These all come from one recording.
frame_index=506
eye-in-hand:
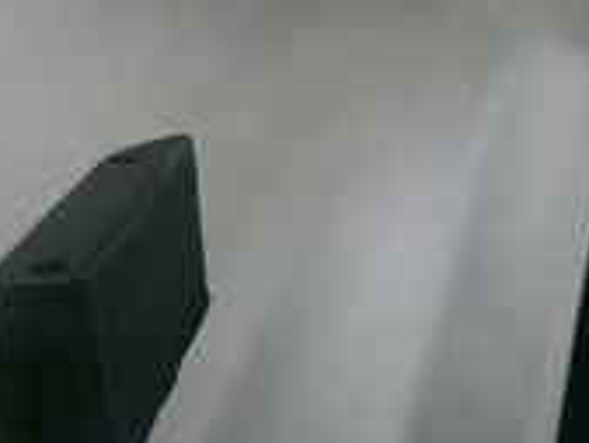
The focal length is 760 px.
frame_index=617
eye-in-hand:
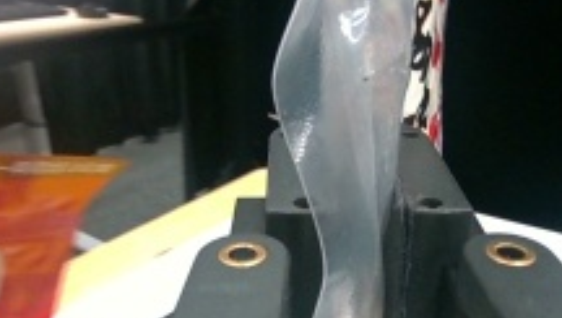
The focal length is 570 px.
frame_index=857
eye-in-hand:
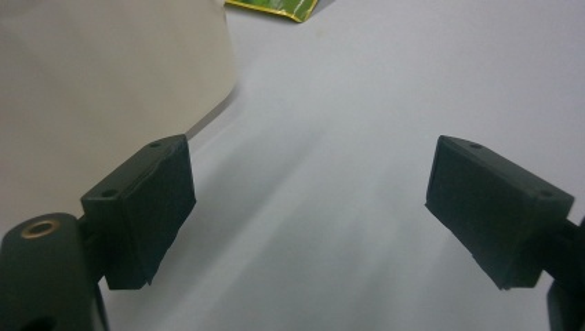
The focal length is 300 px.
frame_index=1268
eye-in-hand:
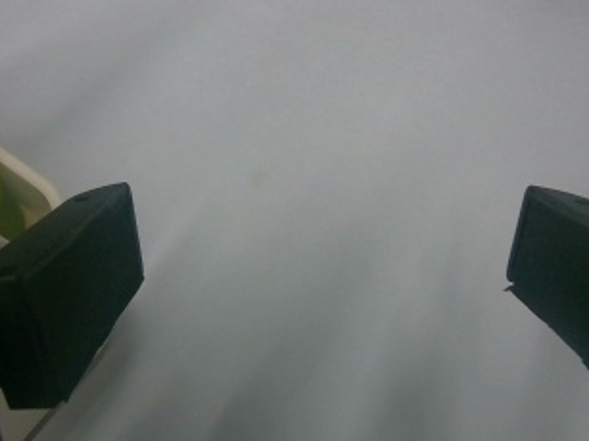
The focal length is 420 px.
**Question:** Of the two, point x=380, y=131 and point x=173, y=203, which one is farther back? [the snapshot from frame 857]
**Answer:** point x=380, y=131

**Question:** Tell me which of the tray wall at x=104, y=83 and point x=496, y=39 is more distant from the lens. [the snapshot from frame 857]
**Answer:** point x=496, y=39

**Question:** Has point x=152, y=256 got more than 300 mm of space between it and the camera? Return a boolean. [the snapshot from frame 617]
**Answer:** true

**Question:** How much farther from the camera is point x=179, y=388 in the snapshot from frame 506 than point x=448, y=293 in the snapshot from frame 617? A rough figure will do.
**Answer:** 40 mm

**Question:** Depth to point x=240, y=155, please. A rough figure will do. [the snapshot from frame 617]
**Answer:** 1680 mm

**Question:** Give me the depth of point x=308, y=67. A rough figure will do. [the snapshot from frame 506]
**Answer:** 162 mm

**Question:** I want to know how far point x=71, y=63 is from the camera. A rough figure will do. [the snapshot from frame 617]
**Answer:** 2494 mm

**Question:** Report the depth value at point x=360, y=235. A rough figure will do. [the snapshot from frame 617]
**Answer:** 87 mm

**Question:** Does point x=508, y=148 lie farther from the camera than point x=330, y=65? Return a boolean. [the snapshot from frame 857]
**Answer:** false

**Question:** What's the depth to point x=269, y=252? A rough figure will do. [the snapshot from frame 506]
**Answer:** 136 mm

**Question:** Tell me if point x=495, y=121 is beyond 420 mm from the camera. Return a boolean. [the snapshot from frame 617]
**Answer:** true

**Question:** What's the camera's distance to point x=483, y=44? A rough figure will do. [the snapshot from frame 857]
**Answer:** 184 mm

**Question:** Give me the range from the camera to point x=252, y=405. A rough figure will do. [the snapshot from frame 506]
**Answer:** 121 mm

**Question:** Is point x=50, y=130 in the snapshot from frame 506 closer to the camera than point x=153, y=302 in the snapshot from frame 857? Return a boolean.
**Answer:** false

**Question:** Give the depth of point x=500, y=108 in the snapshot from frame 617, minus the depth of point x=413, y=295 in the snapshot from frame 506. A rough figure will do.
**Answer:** 769 mm

